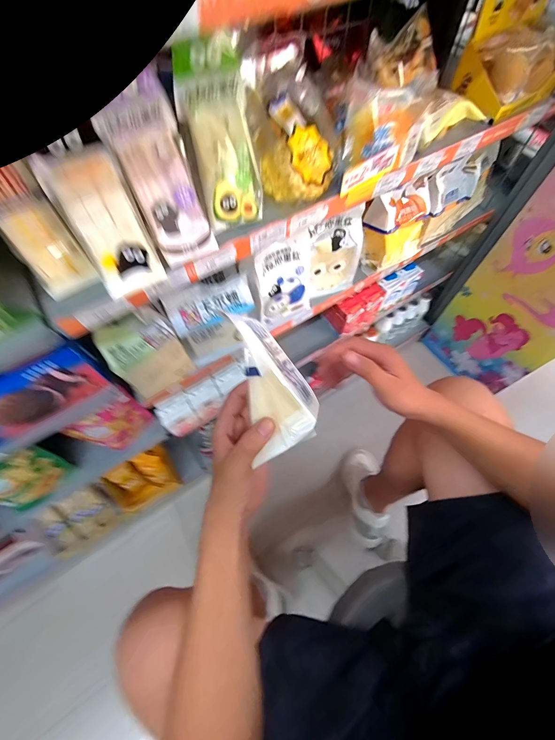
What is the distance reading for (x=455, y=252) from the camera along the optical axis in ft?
3.29

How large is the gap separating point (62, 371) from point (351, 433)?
0.84 meters

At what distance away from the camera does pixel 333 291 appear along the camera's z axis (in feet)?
2.14

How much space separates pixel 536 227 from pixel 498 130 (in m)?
0.33

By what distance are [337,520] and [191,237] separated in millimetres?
953

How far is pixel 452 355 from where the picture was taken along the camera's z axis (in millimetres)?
1106

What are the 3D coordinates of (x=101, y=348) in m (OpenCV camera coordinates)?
(-0.245, -0.030, 0.418)

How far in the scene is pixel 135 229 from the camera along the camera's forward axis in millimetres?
307

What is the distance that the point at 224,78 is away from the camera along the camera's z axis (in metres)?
0.30

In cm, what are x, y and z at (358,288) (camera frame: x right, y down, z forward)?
(17.3, -17.4, 63.5)

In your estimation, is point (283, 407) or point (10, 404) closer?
point (283, 407)

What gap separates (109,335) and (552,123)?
3.229 feet

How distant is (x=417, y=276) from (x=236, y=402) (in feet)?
2.30

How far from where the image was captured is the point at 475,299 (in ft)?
2.99

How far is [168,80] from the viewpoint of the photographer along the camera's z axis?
28.4 centimetres

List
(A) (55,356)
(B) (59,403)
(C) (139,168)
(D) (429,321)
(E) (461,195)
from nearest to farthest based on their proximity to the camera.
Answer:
(C) (139,168)
(A) (55,356)
(B) (59,403)
(E) (461,195)
(D) (429,321)

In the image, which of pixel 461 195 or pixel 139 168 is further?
pixel 461 195

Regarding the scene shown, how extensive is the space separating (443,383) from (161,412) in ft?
1.77

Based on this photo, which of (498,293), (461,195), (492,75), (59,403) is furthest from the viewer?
(498,293)

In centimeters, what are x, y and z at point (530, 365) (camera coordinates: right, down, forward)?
(73.9, -1.4, 87.4)

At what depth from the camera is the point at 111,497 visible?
755 millimetres

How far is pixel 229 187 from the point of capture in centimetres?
35.6

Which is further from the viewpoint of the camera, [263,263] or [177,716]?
[263,263]
